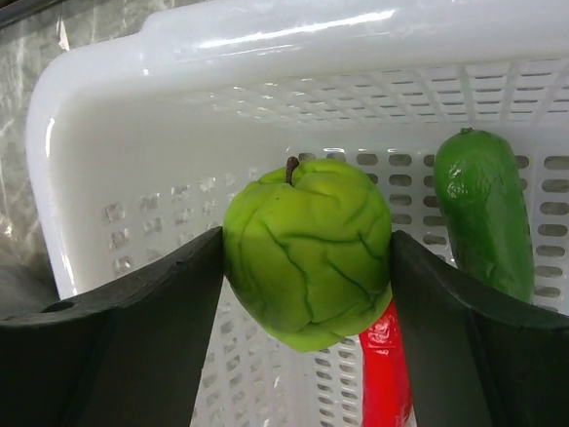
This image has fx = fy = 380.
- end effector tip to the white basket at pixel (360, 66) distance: 8.3 centimeters
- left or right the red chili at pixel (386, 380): Right
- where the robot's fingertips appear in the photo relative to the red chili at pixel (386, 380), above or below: Above
